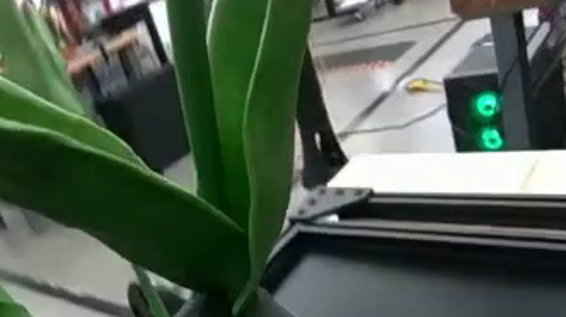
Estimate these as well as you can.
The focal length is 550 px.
The estimated depth of pixel column 287, row 253 from the camera is 1.6 feet.
The direct distance between pixel column 67, row 246 and pixel column 561, row 67 works out to 8.0 feet.
The distance from the camera to pixel column 561, row 67 is 6.4 feet.
The range offset of pixel column 55, row 278 beyond pixel column 544, row 63 is 3.2 feet.
Pixel column 532, row 101 has a depth from the camera of 4.9 feet.
The camera sees pixel column 67, row 246 at a depth of 9.7 feet.
Along the camera's viewing axis, pixel column 152, row 140 is 11.3 feet out.
